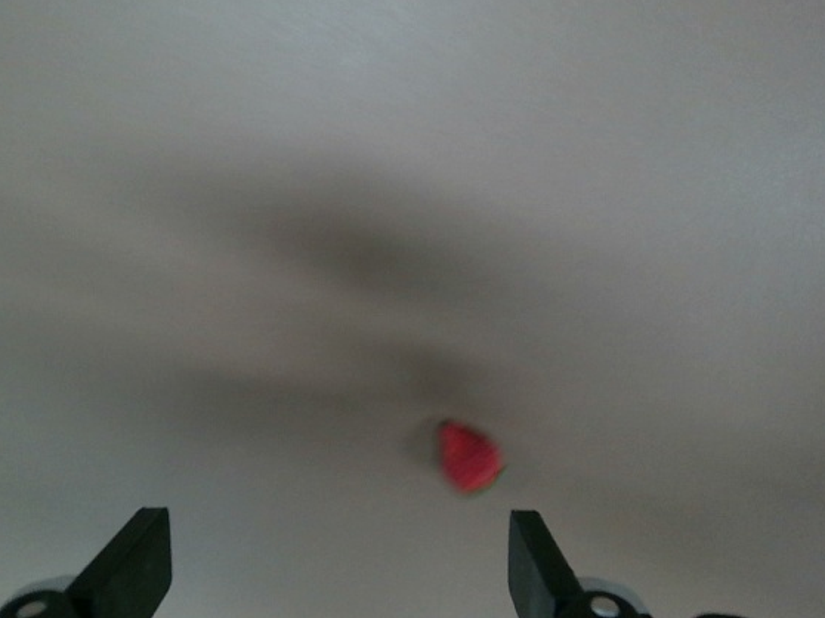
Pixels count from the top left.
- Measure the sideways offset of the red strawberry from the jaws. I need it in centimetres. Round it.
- 6 centimetres right
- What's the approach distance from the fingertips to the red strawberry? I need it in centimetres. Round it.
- 13 centimetres
